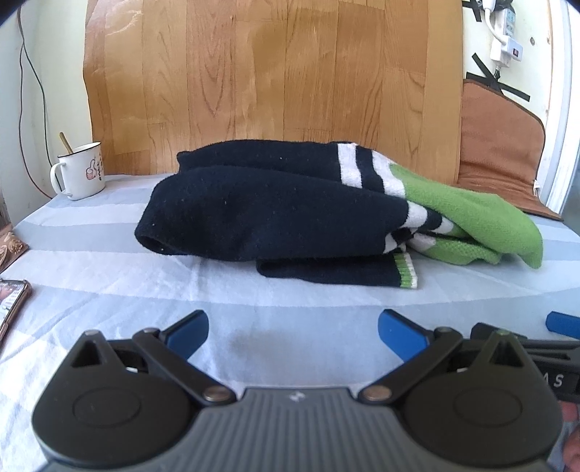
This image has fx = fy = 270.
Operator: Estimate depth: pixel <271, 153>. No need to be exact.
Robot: That's 221 mm.
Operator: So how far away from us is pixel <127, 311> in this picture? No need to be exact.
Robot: I'd estimate 167 mm.
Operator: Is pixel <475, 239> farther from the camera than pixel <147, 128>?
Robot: No
